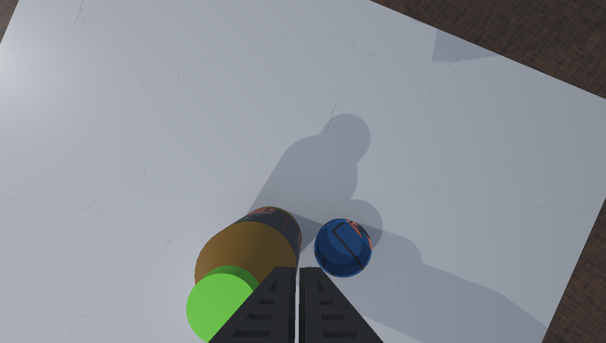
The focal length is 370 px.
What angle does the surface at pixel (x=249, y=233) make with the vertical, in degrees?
24
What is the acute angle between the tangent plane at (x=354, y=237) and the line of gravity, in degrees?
90
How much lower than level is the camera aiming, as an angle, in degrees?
88
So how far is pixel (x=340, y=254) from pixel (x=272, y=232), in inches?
5
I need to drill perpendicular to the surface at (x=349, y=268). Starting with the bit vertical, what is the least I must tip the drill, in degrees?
85
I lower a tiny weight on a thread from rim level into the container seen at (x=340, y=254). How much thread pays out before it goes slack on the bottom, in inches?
1
